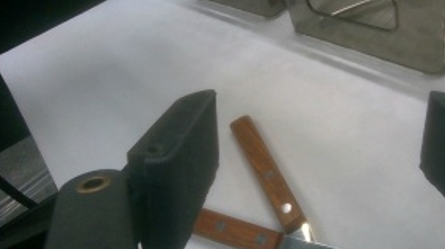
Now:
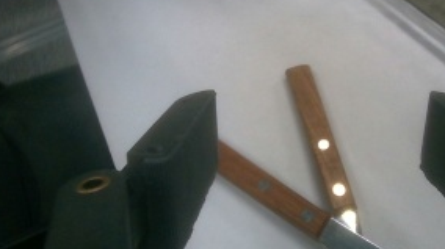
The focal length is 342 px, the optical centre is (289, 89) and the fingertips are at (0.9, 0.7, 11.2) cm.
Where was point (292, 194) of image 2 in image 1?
[245, 225]
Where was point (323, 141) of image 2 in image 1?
[268, 172]
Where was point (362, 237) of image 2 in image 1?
[316, 243]
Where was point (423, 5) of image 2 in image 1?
[338, 39]
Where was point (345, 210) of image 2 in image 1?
[298, 225]
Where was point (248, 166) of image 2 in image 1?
[207, 214]
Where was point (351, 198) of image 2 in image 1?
[300, 212]
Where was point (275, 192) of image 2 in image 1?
[230, 228]
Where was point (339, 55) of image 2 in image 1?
[274, 100]
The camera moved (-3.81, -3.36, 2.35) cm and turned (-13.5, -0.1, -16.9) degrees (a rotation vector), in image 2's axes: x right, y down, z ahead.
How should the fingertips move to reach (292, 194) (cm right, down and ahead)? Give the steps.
Match in image 1: (245, 225)
Lens distortion: small
Corrected for the turn = (245, 225) rotated by (13.5, 0.1, 16.9) degrees = (224, 122)
Shift in y = 122 − 194 = -72 px
Pixels from centre = 122 − 89 = 33 px
Depth = (focal length × move down − pixels from centre × move ahead) ÷ shift = (342 × (-3.36) − 33 × 2.35) ÷ (-72) = (-1149.12 − 77.55) ÷ (-72) = -1226.67 ÷ (-72) = 17.0 cm
Right of the camera = (x − centre x) × depth ÷ focal length = (292 − 289) × 17.0 ÷ 342 = 0.1 cm
Down from the camera = (y − centre y) × depth ÷ focal length = (194 − 89) × 17.0 ÷ 342 = 5.2 cm
Offset = (right, down, depth) − fingertips = (0.1, 5.2, 17.0) − (0.9, 0.7, 11.2) = (-0.8, 4.5, 5.8) cm
Between the fingers? no
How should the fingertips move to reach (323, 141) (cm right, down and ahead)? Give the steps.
Match in image 1: (268, 172)
Lens distortion: small
Corrected for the turn = (268, 172) rotated by (13.5, 0.1, 16.9) degrees = (258, 82)
Shift in x = 258 − 323 = -65 px
Pixels from centre = 258 − 289 = -31 px
Depth = (focal length × move right − pixels from centre × move ahead) ÷ shift = (342 × (-3.81) − (-31) × 2.35) ÷ (-65) = (-1303.02 − (-72.85)) ÷ (-65) = -1230.17 ÷ (-65) = 18.9 cm
Right of the camera = (x − centre x) × depth ÷ focal length = (323 − 289) × 18.9 ÷ 342 = 1.9 cm
Down from the camera = (y − centre y) × depth ÷ focal length = (141 − 89) × 18.9 ÷ 342 = 2.9 cm
Offset = (right, down, depth) − fingertips = (1.9, 2.9, 18.9) − (0.9, 0.7, 11.2) = (1.0, 2.2, 7.7) cm
Between the fingers? no
